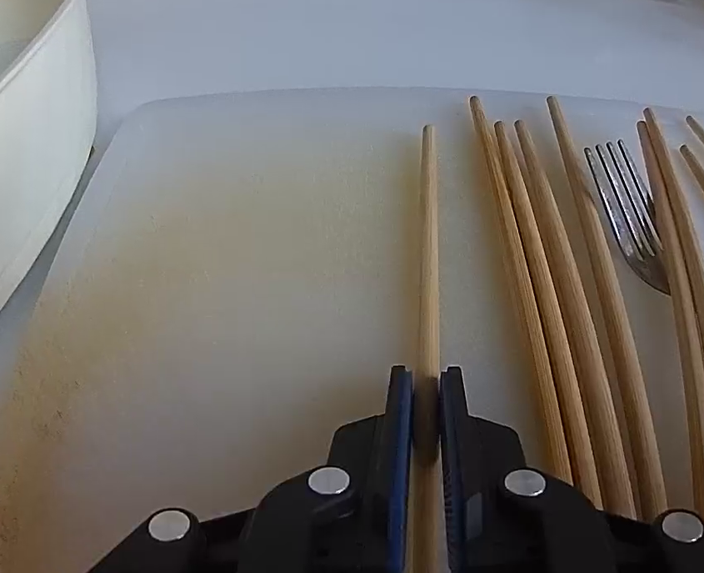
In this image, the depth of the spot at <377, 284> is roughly 6.1 inches.
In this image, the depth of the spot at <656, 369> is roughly 5.0 inches.
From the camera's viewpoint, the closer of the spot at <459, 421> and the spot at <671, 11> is the spot at <459, 421>.
